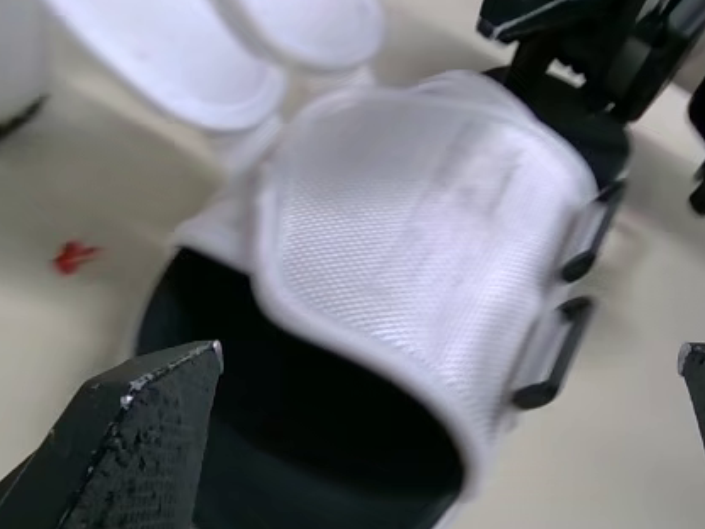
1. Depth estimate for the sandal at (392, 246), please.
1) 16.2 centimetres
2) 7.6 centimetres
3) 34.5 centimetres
1)
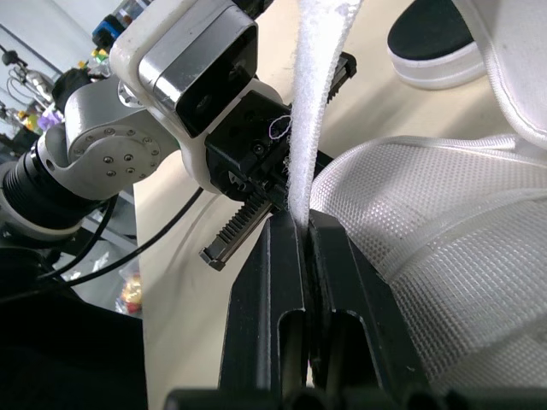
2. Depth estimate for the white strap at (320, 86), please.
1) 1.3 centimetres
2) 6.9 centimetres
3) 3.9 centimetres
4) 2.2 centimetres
2)
